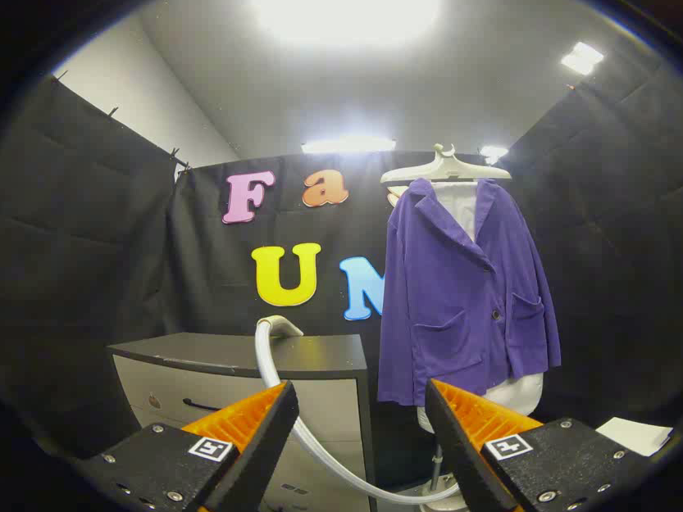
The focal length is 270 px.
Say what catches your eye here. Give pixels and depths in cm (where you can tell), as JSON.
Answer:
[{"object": "white sheet", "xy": [635, 434]}, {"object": "grey drawer cabinet", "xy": [254, 374], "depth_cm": 37.3}, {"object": "purple jacket", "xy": [463, 294], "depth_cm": 56.2}, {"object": "pale hanger", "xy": [445, 168]}]

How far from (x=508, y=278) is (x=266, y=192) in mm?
1159

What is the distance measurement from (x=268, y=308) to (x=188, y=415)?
0.770 metres

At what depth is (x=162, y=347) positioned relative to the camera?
44.9cm

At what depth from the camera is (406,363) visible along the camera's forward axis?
21.69 inches

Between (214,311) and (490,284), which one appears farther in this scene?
(214,311)

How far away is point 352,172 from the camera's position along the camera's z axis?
4.447 ft

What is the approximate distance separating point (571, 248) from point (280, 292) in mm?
1250

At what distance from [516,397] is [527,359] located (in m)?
0.119

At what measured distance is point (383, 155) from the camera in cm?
140.4

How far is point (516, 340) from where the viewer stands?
19.94 inches

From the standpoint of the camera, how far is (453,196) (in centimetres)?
65.3

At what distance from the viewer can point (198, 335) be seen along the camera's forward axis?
62.0cm

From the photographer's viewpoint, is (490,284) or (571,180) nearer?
(490,284)

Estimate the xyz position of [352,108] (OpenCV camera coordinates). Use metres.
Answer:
(0.079, -1.681, 2.283)

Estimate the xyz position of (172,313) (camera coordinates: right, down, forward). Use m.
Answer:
(-0.774, 0.283, 1.023)

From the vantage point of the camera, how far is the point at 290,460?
33.2cm
